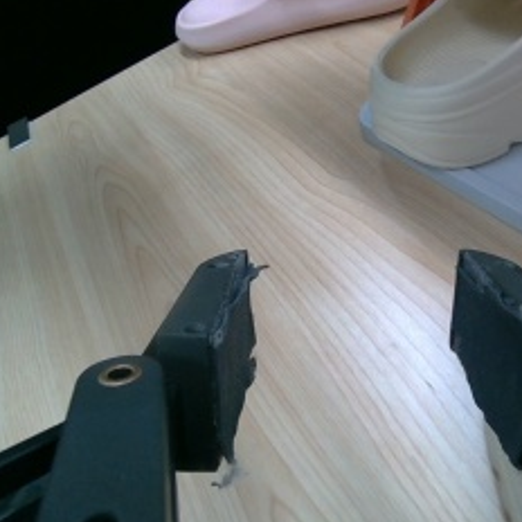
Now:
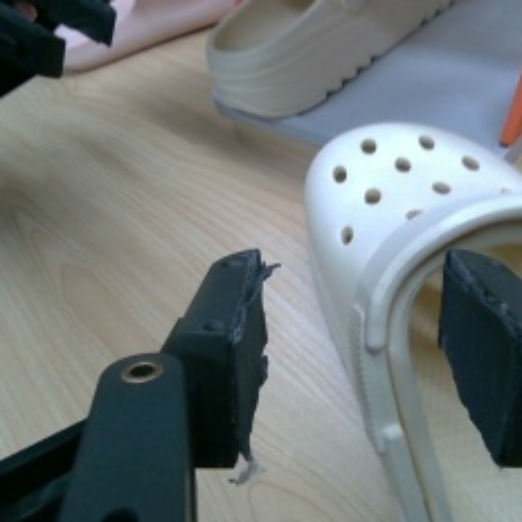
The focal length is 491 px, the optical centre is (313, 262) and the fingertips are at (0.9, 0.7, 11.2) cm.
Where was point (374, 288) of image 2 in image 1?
out of view
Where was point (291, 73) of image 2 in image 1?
[475, 120]
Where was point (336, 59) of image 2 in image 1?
out of view
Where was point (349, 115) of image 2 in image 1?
out of view
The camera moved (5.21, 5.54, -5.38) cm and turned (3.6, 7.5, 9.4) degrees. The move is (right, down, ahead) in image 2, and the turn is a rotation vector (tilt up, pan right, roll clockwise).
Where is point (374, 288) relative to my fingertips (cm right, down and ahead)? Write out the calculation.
Match in image 1: out of view, so can't triangulate
Estimated depth ≈ 12.4 cm
Right of the camera = (x − centre x) × depth ÷ focal length = (374 − 313) × 12.4 ÷ 491 = 1.5 cm
Down from the camera = (y − centre y) × depth ÷ focal length = (288 − 262) × 12.4 ÷ 491 = 0.7 cm
Offset = (right, down, depth) − fingertips = (1.5, 0.7, 12.4) − (0.9, 0.7, 11.2) = (0.6, 0.0, 1.2) cm
Is that point where the fingertips would close? maybe
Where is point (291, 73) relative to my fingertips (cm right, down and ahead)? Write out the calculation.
Match in image 1: (475, 120)
Lens distortion: small
With the camera's turn undone = (475, 120) rotated by (-3.6, -7.5, -9.4) degrees = (383, 138)
Parallax in x = 383 − 291 = 92 px
Pixels from centre = 383 − 313 = 70 px
Depth = (focal length × move right − pixels from centre × move ahead) ÷ parallax = (491 × 5.21 − 70 × (-5.38)) ÷ 92 = (2558.11 − (-376.6)) ÷ 92 = 2934.71 ÷ 92 = 31.9 cm
Right of the camera = (x − centre x) × depth ÷ focal length = (291 − 313) × 31.9 ÷ 491 = -1.4 cm
Down from the camera = (y − centre y) × depth ÷ focal length = (73 − 262) × 31.9 ÷ 491 = -12.3 cm
Offset = (right, down, depth) − fingertips = (-1.4, -12.3, 31.9) − (0.9, 0.7, 11.2) = (-2.3, -13.0, 20.7) cm
Is that point where the fingertips would close? no
